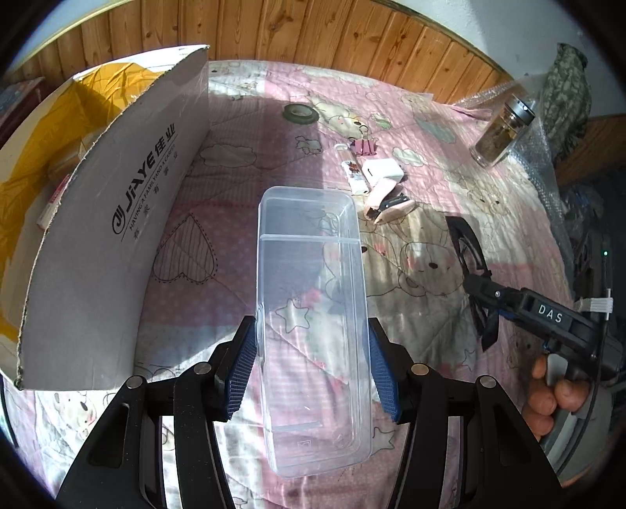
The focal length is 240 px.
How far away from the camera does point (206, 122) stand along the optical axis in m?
0.240

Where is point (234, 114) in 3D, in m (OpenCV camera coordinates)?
(-0.107, -0.206, 0.287)

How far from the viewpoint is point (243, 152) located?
25.5cm

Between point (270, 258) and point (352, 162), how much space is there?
202 mm

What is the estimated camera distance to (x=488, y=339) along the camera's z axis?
0.568 ft

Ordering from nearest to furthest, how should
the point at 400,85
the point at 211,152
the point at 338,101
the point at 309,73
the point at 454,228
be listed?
the point at 454,228 < the point at 211,152 < the point at 338,101 < the point at 309,73 < the point at 400,85

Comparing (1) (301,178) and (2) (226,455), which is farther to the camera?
(1) (301,178)

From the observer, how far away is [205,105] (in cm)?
21.7

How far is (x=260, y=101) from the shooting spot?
1.018 feet

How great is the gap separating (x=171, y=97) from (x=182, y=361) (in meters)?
0.204

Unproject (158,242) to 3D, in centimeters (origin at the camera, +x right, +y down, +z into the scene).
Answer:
(-13.4, -1.5, 18.5)

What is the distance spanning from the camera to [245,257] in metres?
0.199

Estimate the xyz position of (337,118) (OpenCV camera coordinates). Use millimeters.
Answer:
(42, -219, 327)

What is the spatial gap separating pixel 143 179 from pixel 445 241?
31.1 cm

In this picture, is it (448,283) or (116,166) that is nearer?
(116,166)

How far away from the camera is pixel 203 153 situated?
243mm

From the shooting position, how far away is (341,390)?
16.3cm

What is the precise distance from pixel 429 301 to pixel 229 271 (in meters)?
0.189

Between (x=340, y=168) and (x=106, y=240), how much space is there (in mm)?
251

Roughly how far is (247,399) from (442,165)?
41.6 centimetres

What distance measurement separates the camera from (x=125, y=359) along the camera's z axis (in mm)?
127

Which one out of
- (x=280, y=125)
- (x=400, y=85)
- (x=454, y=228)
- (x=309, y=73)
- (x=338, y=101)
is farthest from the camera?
(x=400, y=85)

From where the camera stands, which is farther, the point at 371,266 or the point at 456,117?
the point at 456,117
